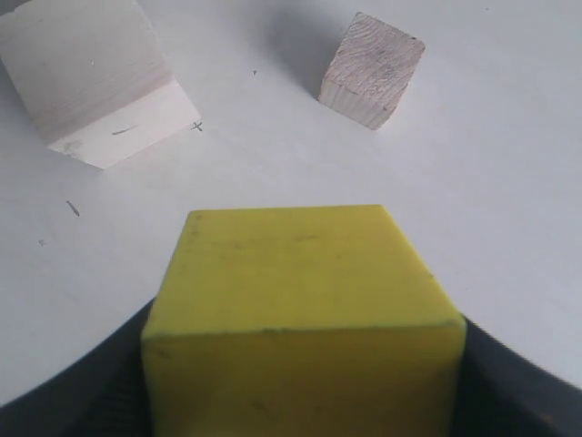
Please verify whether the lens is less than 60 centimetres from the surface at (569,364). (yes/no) yes
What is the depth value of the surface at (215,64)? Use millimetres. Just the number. 336
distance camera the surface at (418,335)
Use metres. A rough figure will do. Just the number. 0.08
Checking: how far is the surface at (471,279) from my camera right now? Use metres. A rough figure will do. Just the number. 0.32
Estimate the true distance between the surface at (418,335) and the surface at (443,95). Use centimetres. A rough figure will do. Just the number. 29
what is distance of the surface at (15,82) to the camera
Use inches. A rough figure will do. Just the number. 10
